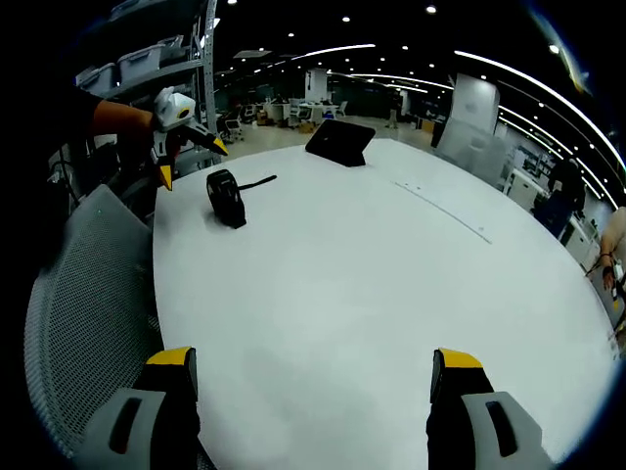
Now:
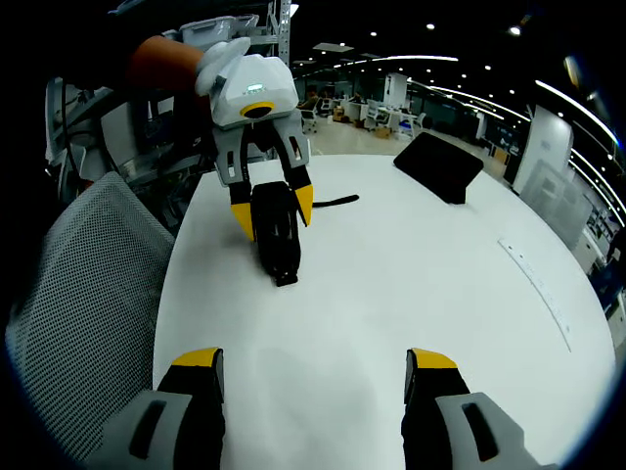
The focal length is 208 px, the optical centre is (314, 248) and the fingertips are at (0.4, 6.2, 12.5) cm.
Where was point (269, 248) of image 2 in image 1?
[224, 208]
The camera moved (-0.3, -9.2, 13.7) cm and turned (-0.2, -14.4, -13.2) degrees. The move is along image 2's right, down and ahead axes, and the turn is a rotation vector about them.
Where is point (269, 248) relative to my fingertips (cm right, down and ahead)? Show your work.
In image 1: (224, 208)
Lens distortion: too large to triangulate
Estimated depth ~ 21.0 cm
Right of the camera ~ -4.7 cm
Down from the camera ~ 0.0 cm
Offset = (right, down, depth) - fingertips = (-4.7, 0.0, 21.0) - (0.4, 6.2, 12.5) = (-5.1, -6.2, 8.5) cm
If I closed now, would that point be between the fingertips? no
